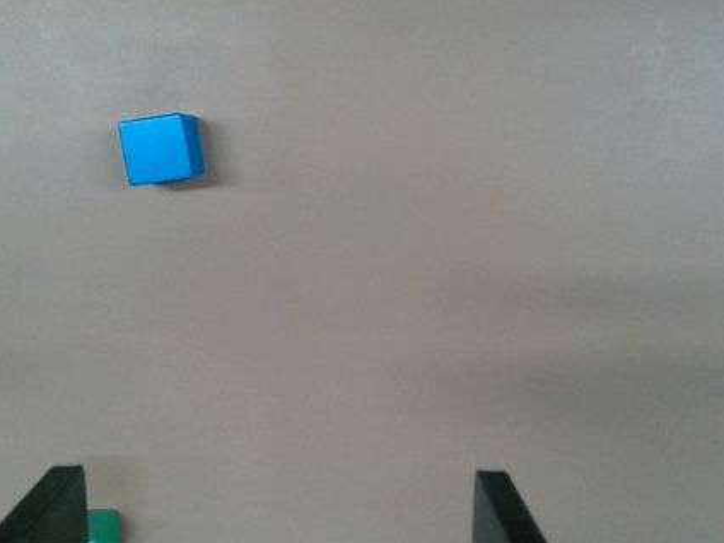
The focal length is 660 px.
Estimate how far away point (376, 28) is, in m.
0.524
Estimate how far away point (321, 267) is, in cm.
55.6
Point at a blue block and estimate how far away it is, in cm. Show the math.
Pixel: (161, 145)
Opposite edges: (124, 154), (200, 143)
Span in the image = √((200 - 124)² + (154 - 143)²) = 77 px
True span ≈ 5.9 cm
Distance from the camera = focal length · true span / span in the image = 660 · 5.9 / 77 = 50.6 cm
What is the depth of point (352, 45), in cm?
52.7
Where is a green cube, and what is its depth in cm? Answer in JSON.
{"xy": [105, 526], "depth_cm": 57.6}
